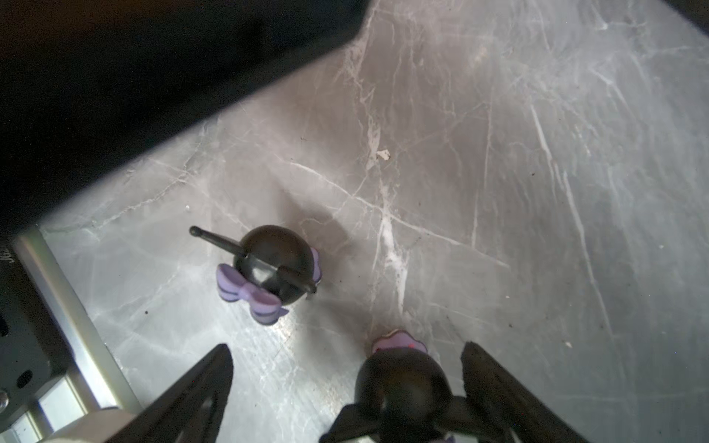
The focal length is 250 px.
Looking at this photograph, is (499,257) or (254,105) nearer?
(499,257)

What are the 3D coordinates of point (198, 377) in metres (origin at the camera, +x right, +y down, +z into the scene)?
(-0.046, 0.046, 0.076)

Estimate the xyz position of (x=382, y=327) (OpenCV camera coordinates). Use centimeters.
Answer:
(2.0, 5.7, 13.8)

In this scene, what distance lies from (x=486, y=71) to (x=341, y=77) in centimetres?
9.1

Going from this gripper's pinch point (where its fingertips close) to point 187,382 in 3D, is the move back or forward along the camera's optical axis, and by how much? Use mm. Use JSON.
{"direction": "back", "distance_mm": 21}

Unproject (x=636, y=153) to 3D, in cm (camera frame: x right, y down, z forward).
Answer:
(16.4, -3.3, 14.0)

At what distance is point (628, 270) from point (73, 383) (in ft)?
1.05

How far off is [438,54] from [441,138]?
0.05 metres

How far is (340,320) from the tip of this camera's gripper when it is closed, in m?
0.04

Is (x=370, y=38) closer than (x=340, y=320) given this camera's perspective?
No

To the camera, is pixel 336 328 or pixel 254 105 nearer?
pixel 336 328

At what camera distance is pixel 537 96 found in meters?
0.15

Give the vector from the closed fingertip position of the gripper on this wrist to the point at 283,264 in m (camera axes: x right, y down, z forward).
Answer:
(-0.027, -0.032, 0.007)

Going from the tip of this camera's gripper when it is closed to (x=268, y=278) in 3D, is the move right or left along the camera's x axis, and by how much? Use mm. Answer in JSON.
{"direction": "left", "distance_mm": 32}

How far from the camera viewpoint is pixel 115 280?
0.504 feet

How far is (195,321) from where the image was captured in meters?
0.15

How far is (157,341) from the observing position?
0.15m

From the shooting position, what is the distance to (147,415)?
6.3 cm

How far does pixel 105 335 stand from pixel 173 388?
12.4 cm

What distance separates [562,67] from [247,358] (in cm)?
24.6

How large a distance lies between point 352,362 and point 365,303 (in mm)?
31

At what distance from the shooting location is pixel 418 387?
0.09m

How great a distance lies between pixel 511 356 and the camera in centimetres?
13.1

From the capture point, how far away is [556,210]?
139 mm

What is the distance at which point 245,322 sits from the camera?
0.14 m
